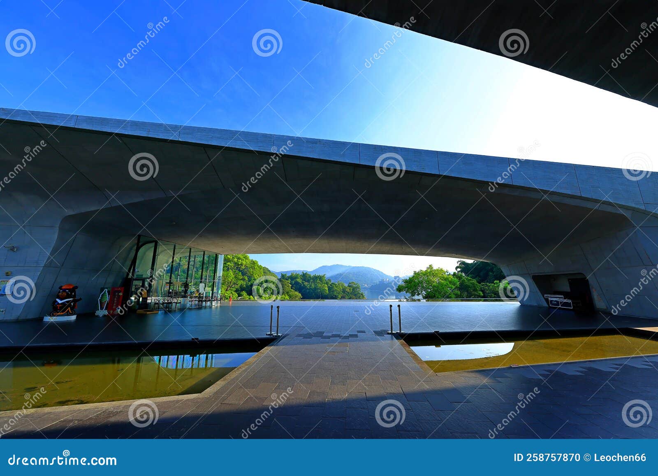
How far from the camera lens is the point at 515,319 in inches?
532

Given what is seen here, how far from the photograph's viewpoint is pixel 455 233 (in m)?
17.7

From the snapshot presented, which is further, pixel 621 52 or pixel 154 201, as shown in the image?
pixel 154 201

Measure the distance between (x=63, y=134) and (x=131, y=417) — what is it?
966 centimetres

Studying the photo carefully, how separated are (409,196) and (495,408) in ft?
31.4

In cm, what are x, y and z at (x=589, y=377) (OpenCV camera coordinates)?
(475, 255, 475)

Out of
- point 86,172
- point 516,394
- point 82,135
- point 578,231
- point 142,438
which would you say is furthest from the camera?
point 578,231

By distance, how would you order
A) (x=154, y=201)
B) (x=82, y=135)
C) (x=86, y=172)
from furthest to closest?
(x=154, y=201)
(x=86, y=172)
(x=82, y=135)

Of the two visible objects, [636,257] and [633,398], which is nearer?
[633,398]

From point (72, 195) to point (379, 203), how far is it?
14.0 meters

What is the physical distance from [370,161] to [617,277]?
15391mm

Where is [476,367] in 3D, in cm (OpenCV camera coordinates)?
(330, 288, 582)

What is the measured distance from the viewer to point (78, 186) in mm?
11125

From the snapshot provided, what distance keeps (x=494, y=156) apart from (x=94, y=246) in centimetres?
2021

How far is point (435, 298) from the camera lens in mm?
37000

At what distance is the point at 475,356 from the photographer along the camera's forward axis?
6.88 metres

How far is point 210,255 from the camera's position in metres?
26.0

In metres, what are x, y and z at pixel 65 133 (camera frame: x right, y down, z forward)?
(-8.33, -3.31, 8.23)

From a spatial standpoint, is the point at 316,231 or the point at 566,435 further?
the point at 316,231

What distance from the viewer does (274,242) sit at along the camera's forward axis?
69.9ft

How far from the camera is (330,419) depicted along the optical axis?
3152 mm

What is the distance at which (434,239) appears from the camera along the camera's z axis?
64.2 feet

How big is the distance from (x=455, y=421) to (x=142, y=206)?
14.3 meters
